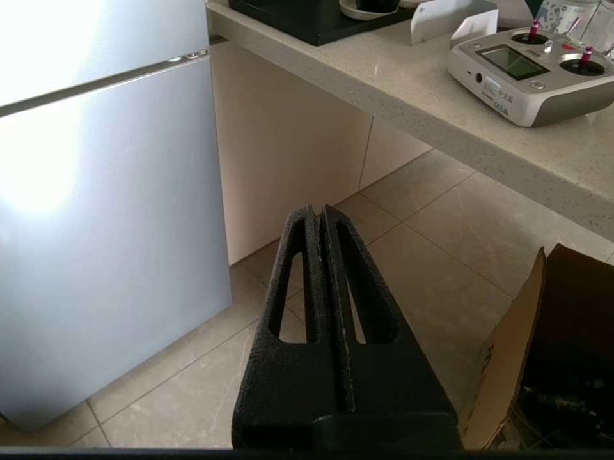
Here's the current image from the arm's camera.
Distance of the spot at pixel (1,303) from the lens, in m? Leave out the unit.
0.72
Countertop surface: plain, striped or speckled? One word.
Speckled
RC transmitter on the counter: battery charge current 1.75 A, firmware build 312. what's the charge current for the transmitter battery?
The transmitter battery's charge current is 1.75 A.
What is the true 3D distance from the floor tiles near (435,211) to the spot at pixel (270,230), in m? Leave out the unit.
0.70
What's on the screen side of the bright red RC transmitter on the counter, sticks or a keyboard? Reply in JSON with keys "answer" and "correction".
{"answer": "sticks", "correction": "the transmitter is white/grey, not bright red"}
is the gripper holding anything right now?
No, it's empty.
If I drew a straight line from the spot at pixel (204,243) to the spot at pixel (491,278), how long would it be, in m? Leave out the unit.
0.97
